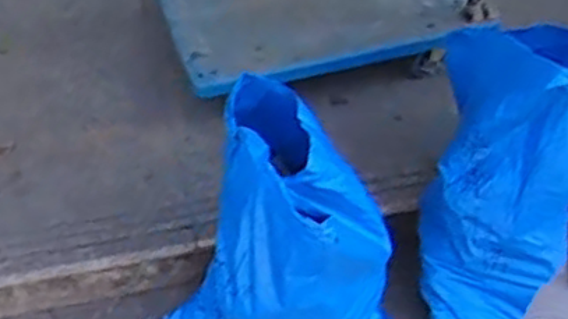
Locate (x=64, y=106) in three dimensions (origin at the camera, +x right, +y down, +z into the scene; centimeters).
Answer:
(-50.5, -12.2, 198.0)

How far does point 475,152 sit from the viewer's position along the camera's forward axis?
1.553 meters

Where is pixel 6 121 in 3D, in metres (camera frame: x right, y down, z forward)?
(-0.623, -0.084, 1.926)

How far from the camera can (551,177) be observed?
4.946 feet

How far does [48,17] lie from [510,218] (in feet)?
4.153

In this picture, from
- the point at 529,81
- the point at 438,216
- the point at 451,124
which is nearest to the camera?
the point at 529,81

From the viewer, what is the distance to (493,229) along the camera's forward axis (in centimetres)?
157.1

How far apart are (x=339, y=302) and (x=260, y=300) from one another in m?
0.140

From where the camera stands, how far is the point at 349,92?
1.963 meters

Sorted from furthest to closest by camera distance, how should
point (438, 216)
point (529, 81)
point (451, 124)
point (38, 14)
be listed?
point (38, 14) > point (451, 124) > point (438, 216) > point (529, 81)

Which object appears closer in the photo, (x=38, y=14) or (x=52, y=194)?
(x=52, y=194)

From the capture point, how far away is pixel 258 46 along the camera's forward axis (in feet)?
6.453

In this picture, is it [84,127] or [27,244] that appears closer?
[27,244]

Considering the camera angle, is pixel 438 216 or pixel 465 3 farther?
pixel 465 3

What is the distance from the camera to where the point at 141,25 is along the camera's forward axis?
2161 millimetres

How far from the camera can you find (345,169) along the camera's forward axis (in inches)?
53.72

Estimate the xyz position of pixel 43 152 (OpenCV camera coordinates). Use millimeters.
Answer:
(-522, -15, 1868)

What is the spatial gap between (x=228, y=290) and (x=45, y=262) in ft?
1.457

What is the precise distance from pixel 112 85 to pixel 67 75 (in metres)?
0.121

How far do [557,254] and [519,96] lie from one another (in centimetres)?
31.2

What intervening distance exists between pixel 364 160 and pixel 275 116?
0.477 metres

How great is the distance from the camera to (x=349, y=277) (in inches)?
56.87

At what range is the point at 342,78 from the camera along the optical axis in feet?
6.475
